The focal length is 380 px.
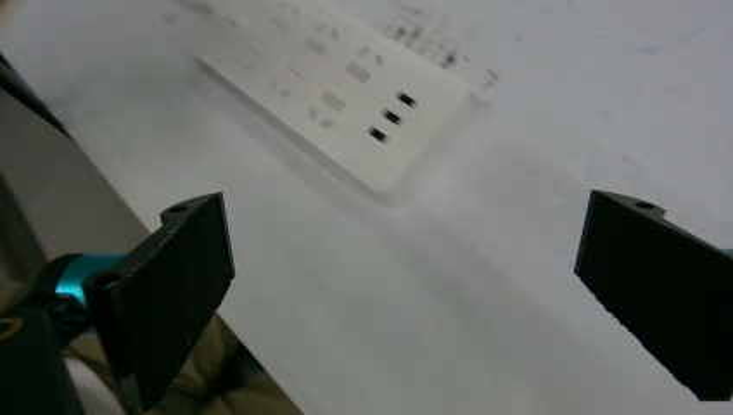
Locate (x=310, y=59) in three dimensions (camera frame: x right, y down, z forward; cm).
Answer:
(-3.9, -10.2, 26.0)

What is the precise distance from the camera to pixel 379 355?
8.82 inches

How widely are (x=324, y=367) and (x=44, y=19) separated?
1.596 feet

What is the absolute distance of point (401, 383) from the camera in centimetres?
21.6

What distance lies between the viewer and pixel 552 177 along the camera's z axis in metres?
0.22

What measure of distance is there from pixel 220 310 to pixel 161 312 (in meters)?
0.21

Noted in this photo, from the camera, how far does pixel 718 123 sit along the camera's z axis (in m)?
0.21

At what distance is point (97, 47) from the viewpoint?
1.233ft

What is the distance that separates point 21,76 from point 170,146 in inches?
9.34

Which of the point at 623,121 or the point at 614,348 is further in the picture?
the point at 623,121

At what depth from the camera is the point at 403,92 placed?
0.765 ft

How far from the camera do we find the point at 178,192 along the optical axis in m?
0.30

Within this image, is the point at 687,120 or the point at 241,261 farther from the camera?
the point at 241,261

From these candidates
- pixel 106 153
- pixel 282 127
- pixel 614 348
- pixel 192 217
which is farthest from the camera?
pixel 106 153

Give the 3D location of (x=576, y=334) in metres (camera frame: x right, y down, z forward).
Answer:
(0.112, 0.068, 0.199)

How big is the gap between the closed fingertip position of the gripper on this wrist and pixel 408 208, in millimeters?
132

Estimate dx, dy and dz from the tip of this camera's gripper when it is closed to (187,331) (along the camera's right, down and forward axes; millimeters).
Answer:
(-46, 19, -34)

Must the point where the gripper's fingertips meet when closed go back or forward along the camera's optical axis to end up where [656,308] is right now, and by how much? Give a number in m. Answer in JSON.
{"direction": "back", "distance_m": 0.033}

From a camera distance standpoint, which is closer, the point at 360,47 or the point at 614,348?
the point at 614,348

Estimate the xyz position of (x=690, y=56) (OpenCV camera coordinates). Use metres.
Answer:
(0.191, -0.089, 0.219)

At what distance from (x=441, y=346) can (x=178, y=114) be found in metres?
0.28

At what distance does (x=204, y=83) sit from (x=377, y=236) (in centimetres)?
20.7

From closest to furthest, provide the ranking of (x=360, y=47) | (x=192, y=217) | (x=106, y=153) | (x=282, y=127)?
1. (x=192, y=217)
2. (x=360, y=47)
3. (x=282, y=127)
4. (x=106, y=153)

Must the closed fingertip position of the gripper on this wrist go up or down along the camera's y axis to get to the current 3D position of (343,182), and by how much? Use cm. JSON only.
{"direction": "up", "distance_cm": 2.4}

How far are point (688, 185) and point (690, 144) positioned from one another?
0.97 inches

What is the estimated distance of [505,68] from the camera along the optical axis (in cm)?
24.9

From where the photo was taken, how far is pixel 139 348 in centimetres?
6.4
